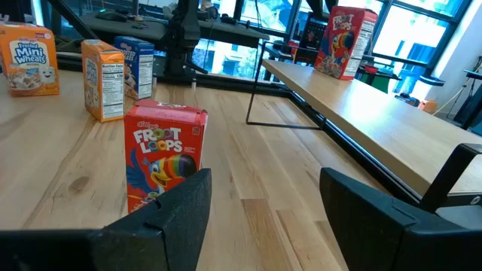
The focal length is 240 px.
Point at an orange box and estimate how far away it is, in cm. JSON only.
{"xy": [102, 59], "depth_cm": 38.2}
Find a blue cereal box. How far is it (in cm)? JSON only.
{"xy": [138, 49], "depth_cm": 50.0}
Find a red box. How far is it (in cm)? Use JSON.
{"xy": [164, 127], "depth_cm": 22.7}
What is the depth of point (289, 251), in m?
0.272
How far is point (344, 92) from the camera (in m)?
0.370
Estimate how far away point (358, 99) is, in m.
0.347
